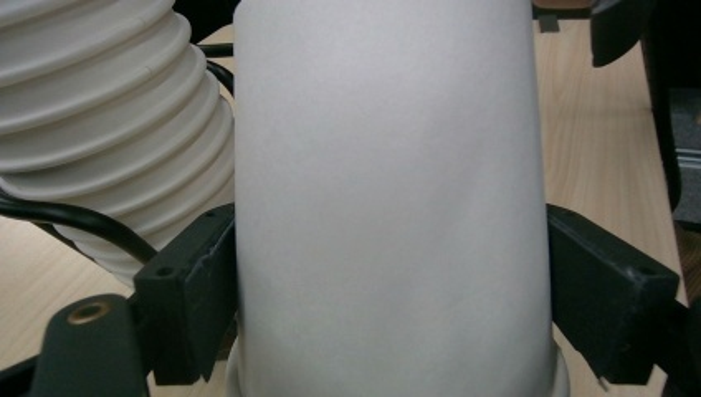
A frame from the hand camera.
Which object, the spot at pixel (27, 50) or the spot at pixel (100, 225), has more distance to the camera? the spot at pixel (100, 225)
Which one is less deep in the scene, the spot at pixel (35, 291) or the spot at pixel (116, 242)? the spot at pixel (116, 242)
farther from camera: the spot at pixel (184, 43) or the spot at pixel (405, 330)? the spot at pixel (184, 43)
